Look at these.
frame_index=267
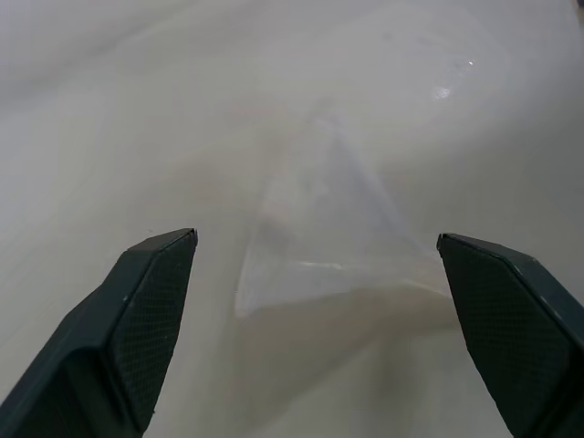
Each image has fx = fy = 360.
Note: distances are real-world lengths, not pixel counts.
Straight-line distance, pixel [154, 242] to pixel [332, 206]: 6.9 cm.
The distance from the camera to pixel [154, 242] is 8.4 cm.
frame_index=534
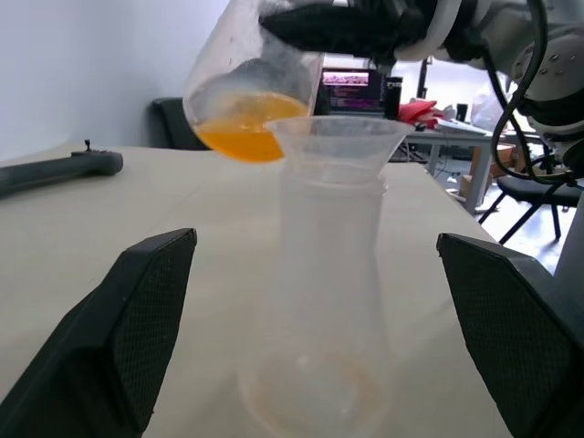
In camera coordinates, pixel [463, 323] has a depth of 8.8 cm.
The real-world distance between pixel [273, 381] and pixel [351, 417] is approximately 4.9 cm.
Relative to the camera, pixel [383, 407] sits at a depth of 19.9 cm.
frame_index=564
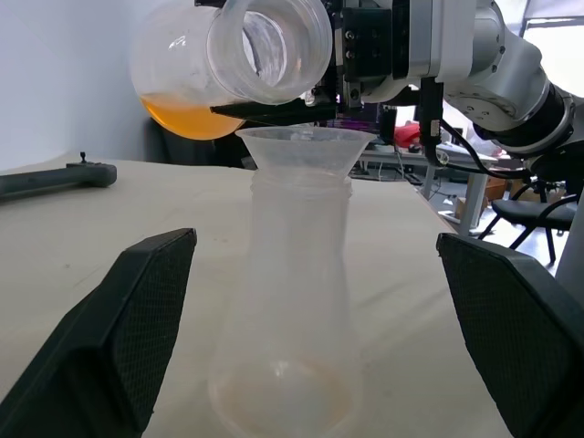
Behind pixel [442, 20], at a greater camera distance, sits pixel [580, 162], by 12.8 cm.
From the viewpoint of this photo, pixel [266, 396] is 20.8 cm away.
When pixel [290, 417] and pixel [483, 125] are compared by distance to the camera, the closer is pixel [290, 417].
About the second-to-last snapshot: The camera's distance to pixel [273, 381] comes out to 21.3 cm.
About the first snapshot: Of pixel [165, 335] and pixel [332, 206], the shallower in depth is pixel [165, 335].
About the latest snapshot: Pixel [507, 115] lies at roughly 28.6 cm from the camera.
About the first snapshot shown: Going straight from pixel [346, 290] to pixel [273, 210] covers 4.0 cm.
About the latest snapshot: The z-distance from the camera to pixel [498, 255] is 7.4 cm.
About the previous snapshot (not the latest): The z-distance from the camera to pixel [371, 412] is 19.6 cm.
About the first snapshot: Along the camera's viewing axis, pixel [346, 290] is 11.5 cm out.
